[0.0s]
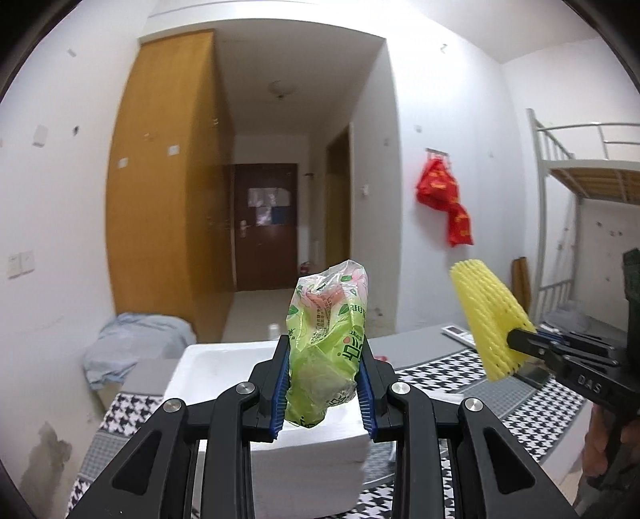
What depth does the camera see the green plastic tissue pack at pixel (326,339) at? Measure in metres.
0.10 m
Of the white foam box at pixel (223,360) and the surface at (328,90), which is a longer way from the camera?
the surface at (328,90)
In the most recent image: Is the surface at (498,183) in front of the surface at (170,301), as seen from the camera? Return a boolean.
false
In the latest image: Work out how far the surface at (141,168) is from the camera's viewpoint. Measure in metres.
1.04 m
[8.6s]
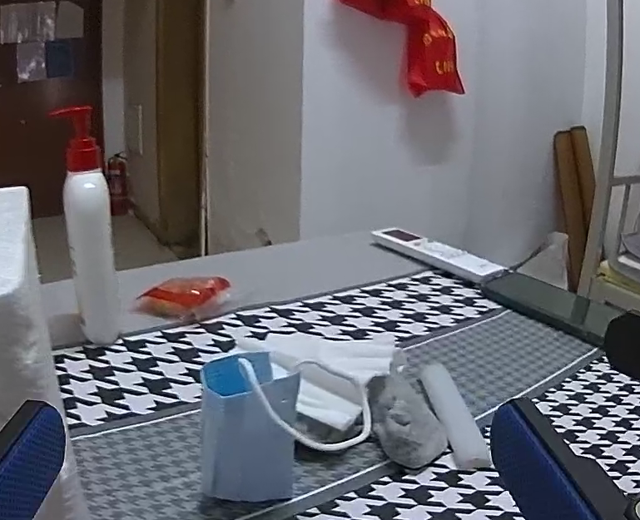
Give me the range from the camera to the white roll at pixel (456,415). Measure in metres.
0.32 m
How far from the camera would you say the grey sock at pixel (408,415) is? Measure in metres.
0.29 m
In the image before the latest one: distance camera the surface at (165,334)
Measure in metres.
1.08 m
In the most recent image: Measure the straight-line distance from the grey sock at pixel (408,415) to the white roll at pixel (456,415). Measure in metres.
0.05 m
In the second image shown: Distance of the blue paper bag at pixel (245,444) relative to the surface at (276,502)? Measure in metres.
0.06 m
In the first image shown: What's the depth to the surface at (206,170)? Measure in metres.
1.62 m
